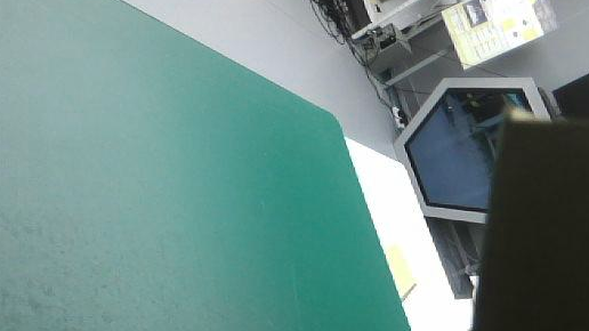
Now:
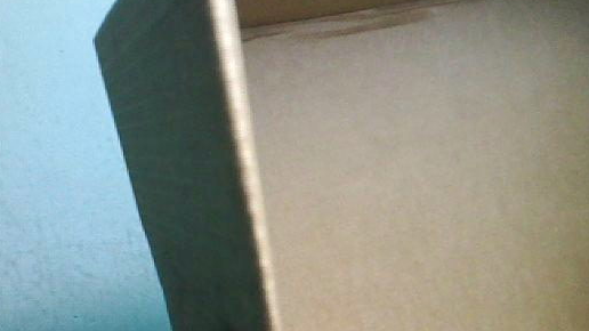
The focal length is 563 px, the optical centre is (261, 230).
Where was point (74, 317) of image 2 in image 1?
out of view
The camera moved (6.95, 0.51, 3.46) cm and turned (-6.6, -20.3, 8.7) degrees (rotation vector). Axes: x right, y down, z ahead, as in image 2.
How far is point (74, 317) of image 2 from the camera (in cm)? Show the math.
Same point in image 1: out of view, so can't triangulate
Depth ≈ 33.2 cm
